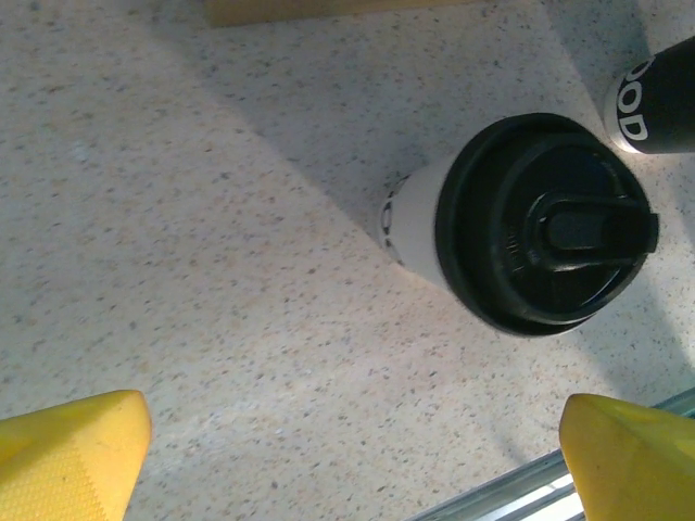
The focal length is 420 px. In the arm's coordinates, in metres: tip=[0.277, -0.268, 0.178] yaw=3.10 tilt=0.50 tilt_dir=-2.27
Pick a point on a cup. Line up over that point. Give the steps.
Cup: pixel (419, 217)
Spot straight below the gripper: (266, 294)
Offset right in the image ≈ 0.057 m
Offset up in the image ≈ 0.044 m
Image right, in the arm's axes = (cos(yaw), sin(yaw)) = (cos(3.10), sin(3.10)) = (-0.999, 0.042)
Image up, in the arm's axes = (-sin(yaw), cos(yaw)) = (-0.042, -0.999)
Move = offset right × image right + offset up × image up = 0.057 × (-0.999, 0.042) + 0.044 × (-0.042, -0.999) = (-0.059, -0.042) m
Target = tip + move = (0.277, -0.268) + (-0.059, -0.042) = (0.218, -0.310) m
Length of the move = √((-0.059)² + (-0.042)²) = 0.072 m
Lined up to begin with (within 0.02 m)? 0.072 ≥ 0.02, so no
